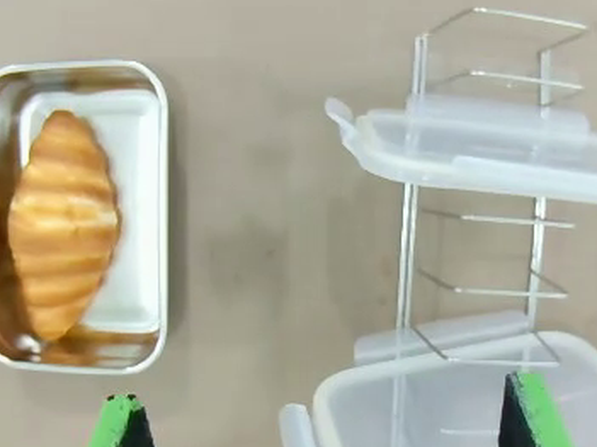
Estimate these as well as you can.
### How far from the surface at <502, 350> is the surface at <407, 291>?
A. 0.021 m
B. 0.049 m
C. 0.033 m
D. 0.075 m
D.

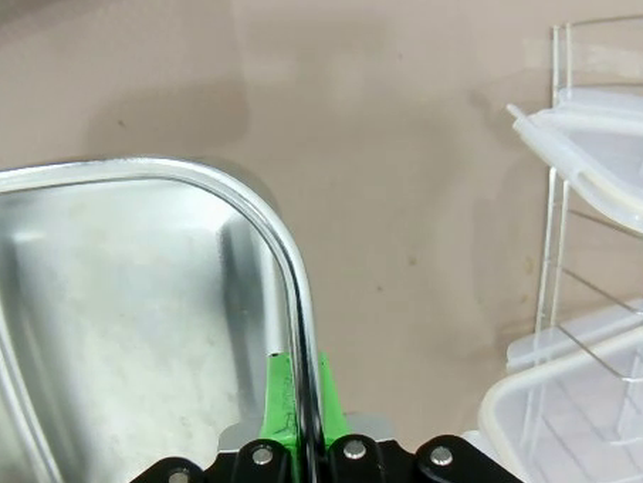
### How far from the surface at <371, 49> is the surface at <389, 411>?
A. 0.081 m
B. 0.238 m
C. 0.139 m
B.

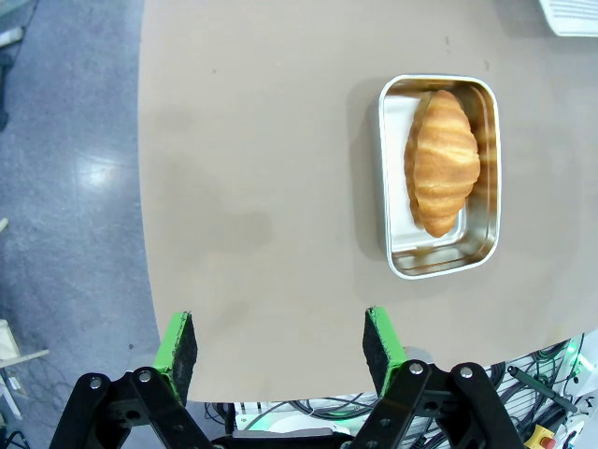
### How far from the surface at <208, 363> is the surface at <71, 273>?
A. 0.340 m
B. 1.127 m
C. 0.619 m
B.

